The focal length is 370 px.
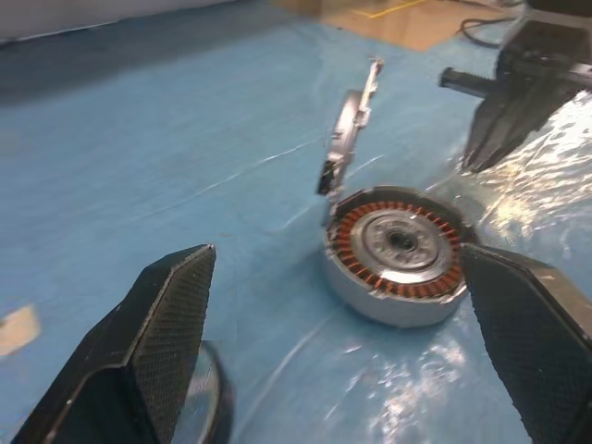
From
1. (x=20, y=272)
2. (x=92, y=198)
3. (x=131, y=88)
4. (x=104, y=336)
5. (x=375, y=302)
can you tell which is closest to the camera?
(x=104, y=336)

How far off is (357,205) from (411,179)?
0.305 ft

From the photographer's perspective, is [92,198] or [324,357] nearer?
[324,357]

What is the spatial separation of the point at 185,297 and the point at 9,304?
0.642ft

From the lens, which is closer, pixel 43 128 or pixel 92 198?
pixel 92 198

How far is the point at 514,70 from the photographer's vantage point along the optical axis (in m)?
0.23

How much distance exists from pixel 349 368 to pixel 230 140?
241 mm

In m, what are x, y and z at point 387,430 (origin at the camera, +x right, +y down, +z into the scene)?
(0.041, 0.096, 0.166)

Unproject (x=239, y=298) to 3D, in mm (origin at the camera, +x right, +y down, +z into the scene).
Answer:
(-35, 45, 216)

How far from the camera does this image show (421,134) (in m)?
0.36

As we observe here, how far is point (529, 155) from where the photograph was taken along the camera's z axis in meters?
0.34

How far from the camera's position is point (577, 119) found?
1.311 ft

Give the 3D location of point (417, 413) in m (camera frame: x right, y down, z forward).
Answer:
(0.057, 0.091, 0.171)

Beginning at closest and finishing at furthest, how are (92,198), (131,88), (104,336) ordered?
1. (104,336)
2. (92,198)
3. (131,88)

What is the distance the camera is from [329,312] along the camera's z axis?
0.21m

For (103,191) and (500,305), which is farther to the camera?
(103,191)

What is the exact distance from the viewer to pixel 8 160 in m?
0.32

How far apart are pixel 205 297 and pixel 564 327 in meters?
0.08

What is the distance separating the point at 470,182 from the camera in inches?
12.13

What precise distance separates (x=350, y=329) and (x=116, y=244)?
6.56 inches

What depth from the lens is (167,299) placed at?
0.07m

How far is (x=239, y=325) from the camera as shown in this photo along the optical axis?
0.20 metres

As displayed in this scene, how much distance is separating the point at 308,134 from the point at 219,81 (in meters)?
0.16
